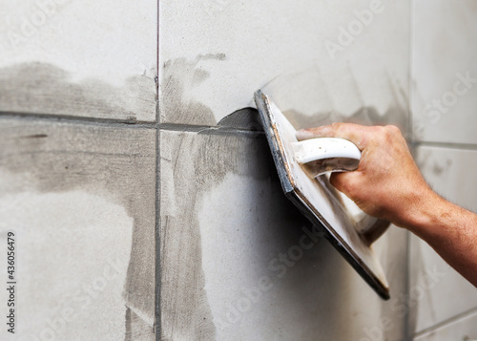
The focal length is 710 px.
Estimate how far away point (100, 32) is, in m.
0.658
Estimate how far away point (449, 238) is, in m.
0.779
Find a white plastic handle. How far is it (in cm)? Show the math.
Location: (324, 149)
Endpoints: (293, 150), (359, 149)
Span in pixels = sqrt((359 - 293)^2 + (150 - 149)^2) = 66 px
Physical span: about 6.8 cm
Distance from the camera = focal length * physical span / span in pixels = 710 * 6.8 / 66 = 73.2 cm
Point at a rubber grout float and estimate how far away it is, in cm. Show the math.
Location: (320, 191)
Endpoints: (259, 90), (388, 298)
Span in pixels = sqrt((388 - 259)^2 + (298 - 90)^2) = 245 px
Physical span: about 25.5 cm
Distance from the camera = focal length * physical span / span in pixels = 710 * 25.5 / 245 = 73.9 cm
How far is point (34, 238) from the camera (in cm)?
62.0
